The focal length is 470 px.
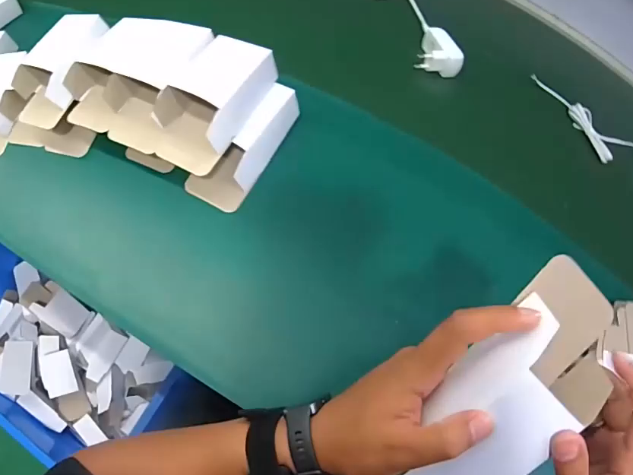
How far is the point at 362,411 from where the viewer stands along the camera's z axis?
26.6 cm

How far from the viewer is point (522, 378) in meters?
0.225

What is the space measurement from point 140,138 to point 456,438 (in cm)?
38.9

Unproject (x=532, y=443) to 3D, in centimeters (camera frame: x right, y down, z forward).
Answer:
(13.3, 11.0, 23.4)

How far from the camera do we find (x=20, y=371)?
78.1 cm

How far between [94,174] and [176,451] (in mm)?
336

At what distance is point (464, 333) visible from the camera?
0.243 meters

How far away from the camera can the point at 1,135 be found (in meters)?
0.491

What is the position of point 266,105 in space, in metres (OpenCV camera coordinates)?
(-0.046, -0.137, 0.470)

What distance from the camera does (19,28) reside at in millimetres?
579

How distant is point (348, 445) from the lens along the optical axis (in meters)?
0.256

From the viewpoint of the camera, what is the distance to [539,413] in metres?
0.228

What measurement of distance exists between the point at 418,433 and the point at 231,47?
39.1 cm

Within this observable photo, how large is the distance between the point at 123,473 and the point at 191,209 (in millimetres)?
271

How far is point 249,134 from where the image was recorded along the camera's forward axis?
45.7 centimetres

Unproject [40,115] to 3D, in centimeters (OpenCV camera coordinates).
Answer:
(-30.8, -15.7, 46.5)
